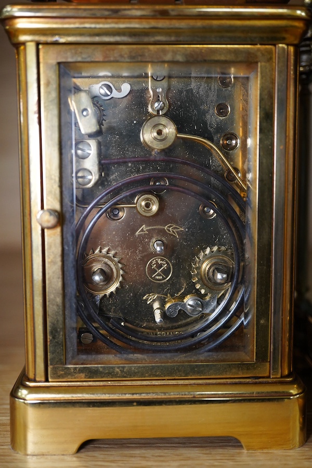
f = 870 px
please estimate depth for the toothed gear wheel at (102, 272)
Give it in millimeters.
Its depth is about 291 mm.
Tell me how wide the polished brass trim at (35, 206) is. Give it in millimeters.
It's about 6 mm across.
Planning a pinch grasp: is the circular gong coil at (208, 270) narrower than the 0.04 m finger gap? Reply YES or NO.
NO
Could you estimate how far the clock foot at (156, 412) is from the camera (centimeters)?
Roughly 28.7 cm.
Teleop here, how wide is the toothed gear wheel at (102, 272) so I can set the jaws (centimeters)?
I'd estimate 1.7 cm.
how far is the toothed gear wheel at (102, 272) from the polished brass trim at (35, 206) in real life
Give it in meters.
Somewhere around 0.031 m.
